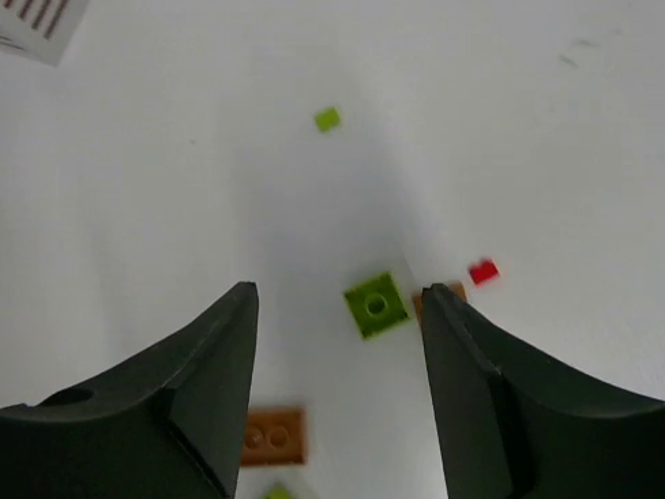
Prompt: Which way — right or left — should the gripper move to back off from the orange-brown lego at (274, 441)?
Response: right

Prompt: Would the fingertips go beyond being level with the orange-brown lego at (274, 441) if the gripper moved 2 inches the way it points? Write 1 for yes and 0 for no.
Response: 1

